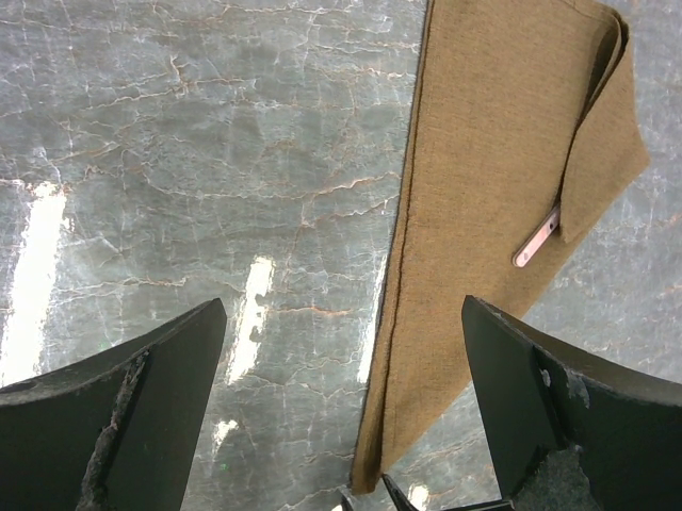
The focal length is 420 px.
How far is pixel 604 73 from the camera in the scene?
40.7cm

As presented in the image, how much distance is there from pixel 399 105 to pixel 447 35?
73mm

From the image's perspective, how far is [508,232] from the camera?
1.302 ft

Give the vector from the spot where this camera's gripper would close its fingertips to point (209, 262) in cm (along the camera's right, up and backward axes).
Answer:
(-8.6, 1.5, -11.7)

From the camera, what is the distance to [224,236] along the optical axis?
0.882ft

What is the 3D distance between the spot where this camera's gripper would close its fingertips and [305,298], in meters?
0.156

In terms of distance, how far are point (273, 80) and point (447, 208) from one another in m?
0.174

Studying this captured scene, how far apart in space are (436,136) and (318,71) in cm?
11.1

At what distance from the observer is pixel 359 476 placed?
1.138 feet

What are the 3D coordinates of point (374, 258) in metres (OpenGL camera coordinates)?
(0.022, -0.001, -0.328)

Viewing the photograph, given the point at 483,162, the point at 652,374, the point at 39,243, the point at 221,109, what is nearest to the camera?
the point at 39,243

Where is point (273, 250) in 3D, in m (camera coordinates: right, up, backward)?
(-0.050, 0.004, -0.286)

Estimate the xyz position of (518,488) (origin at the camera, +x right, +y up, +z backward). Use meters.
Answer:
(0.043, -0.058, -0.103)

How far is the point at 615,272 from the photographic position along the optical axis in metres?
0.506

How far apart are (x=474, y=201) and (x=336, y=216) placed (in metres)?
0.138

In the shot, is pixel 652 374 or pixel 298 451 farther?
pixel 652 374

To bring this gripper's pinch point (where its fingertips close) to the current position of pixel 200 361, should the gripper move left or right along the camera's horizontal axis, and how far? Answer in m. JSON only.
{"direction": "left", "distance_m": 0.043}

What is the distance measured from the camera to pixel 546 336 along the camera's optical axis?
107 millimetres

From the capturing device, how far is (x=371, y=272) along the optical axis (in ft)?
1.077

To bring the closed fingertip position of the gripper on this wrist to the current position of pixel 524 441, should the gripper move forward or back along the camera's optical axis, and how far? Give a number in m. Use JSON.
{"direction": "back", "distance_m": 0.050}

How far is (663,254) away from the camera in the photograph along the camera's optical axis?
0.561 meters

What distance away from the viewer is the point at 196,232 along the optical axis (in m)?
0.260

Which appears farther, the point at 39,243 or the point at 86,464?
the point at 39,243

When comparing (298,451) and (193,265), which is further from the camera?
(298,451)

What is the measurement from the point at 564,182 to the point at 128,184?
39.4cm

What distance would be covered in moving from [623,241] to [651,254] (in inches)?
3.00

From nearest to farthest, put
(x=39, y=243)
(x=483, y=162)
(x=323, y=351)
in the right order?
(x=39, y=243) → (x=323, y=351) → (x=483, y=162)
